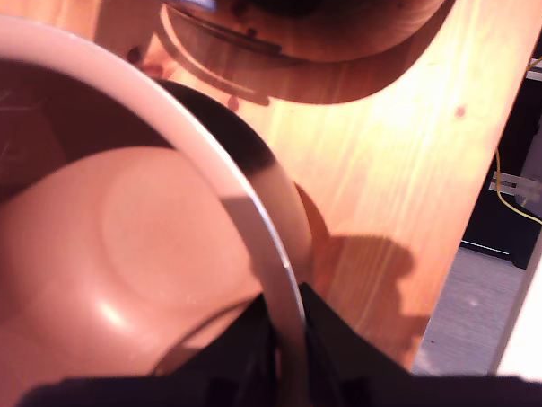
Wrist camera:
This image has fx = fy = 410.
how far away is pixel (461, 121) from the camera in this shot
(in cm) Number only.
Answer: 33
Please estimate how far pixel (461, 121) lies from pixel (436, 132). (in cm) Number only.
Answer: 2
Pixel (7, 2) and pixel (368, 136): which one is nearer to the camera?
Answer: pixel (368, 136)
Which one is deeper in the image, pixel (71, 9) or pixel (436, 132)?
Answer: pixel (71, 9)
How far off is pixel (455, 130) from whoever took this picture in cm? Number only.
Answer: 33
